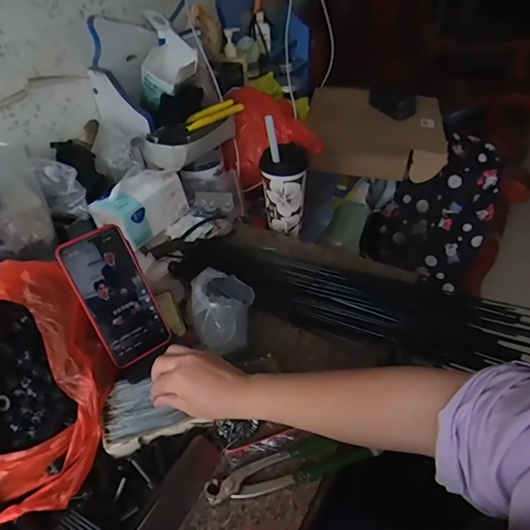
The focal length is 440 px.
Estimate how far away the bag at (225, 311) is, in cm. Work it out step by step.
Edges: (221, 272), (221, 355)
Real span across the line of sight ≈ 11.7 cm
Span in the image = 355 - 272 = 83 px
Distance from the camera = focal length * real span / span in the image = 440 * 11.7 / 83 = 62.0 cm
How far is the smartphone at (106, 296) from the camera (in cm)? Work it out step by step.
Edges: (83, 234), (148, 355)
Real span across the line of sight ≈ 16.6 cm
Span in the image = sqrt((148 - 83)^2 + (355 - 234)^2) = 137 px
Distance from the camera = focal length * real span / span in the image = 440 * 16.6 / 137 = 53.3 cm
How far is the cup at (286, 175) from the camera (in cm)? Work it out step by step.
Edges: (266, 115), (297, 236)
Real span across the line of sight ≈ 22.8 cm
Span in the image = sqrt((297 - 266)^2 + (236 - 115)^2) = 125 px
Distance from the camera = focal length * real span / span in the image = 440 * 22.8 / 125 = 80.3 cm
